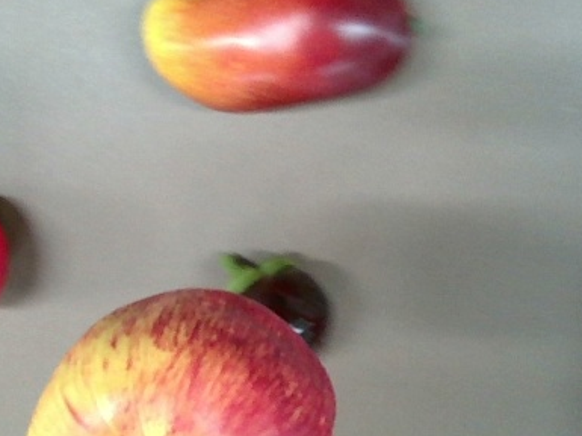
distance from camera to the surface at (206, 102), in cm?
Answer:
27.6
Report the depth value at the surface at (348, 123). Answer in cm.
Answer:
31.5
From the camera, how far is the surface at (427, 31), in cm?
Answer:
30.1
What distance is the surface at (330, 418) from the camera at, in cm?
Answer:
13.4
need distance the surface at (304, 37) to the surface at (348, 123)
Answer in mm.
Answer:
73
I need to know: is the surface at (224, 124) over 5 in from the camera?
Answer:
yes
